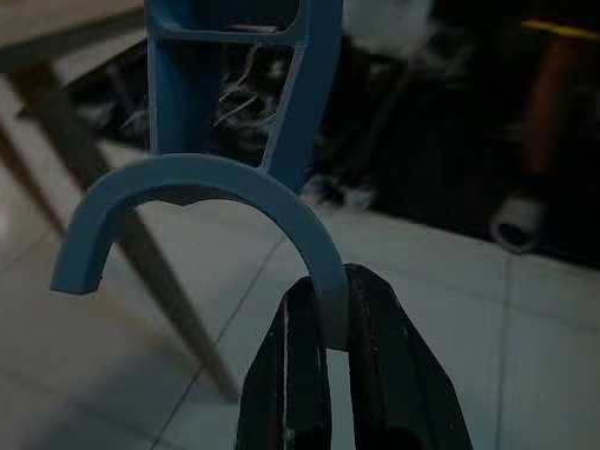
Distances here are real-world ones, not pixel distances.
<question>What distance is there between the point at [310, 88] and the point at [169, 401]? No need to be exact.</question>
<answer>97 cm</answer>
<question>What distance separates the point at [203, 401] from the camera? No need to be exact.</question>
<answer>96 cm</answer>
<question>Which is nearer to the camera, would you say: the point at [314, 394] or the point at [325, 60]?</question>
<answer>the point at [314, 394]</answer>
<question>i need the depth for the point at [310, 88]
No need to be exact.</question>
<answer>10 cm</answer>
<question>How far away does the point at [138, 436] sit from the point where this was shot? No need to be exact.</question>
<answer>90 cm</answer>
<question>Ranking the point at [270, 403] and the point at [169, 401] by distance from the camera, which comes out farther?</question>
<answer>the point at [169, 401]</answer>
